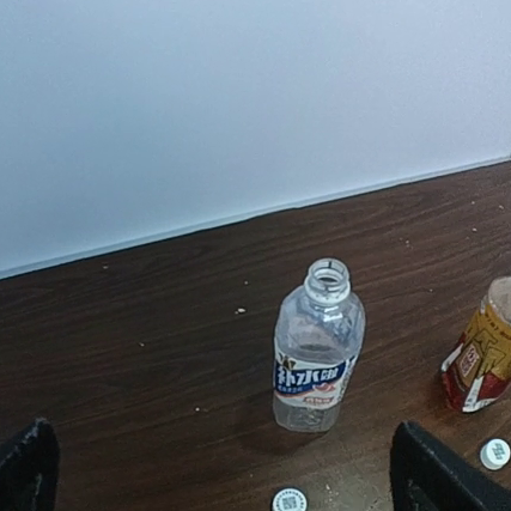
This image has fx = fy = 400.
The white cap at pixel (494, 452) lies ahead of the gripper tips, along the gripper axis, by 121 mm.
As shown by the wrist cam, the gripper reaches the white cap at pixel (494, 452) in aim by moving down.
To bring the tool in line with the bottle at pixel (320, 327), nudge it right.
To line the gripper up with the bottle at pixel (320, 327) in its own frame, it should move 65 mm right and 75 mm down.
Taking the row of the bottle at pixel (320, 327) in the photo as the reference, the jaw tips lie below it.
